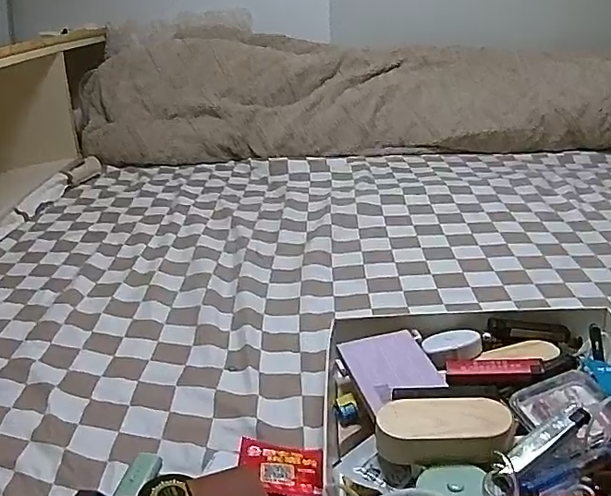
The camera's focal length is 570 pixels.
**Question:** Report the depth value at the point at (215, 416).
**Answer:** The camera is 46 centimeters from the point at (215, 416).

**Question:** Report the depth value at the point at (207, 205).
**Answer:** The camera is 95 centimeters from the point at (207, 205).

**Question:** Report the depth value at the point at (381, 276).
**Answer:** The camera is 69 centimeters from the point at (381, 276).

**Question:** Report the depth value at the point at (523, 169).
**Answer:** The camera is 103 centimeters from the point at (523, 169).

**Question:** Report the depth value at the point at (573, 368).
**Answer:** The camera is 43 centimeters from the point at (573, 368).

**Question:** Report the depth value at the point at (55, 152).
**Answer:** The camera is 120 centimeters from the point at (55, 152).

